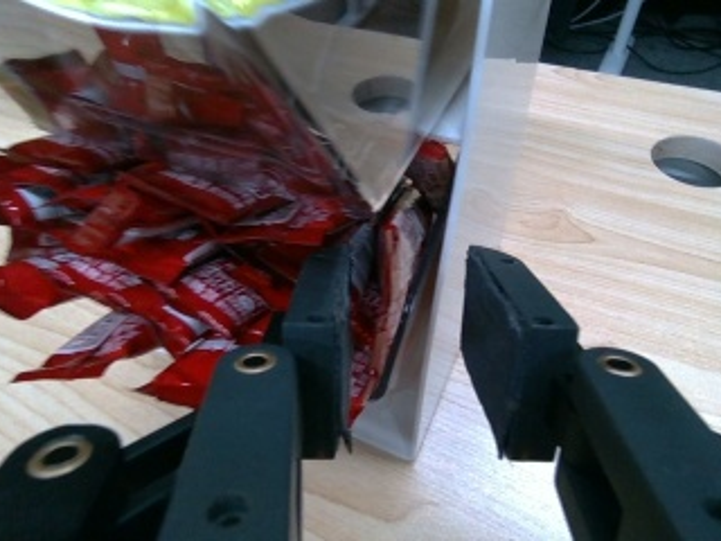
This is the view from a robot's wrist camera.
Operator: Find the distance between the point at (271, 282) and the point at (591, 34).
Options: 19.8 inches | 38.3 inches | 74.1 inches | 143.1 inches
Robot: 74.1 inches
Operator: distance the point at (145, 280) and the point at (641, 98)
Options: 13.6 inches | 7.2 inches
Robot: 13.6 inches
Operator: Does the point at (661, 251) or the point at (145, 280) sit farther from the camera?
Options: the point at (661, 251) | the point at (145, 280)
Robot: the point at (661, 251)
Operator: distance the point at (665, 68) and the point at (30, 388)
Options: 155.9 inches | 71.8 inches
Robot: 71.8 inches
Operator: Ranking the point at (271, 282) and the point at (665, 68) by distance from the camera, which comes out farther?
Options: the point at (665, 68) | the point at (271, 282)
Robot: the point at (665, 68)
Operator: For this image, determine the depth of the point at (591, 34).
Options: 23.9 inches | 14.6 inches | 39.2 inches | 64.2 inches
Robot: 64.2 inches
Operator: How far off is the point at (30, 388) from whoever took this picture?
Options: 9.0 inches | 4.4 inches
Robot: 9.0 inches
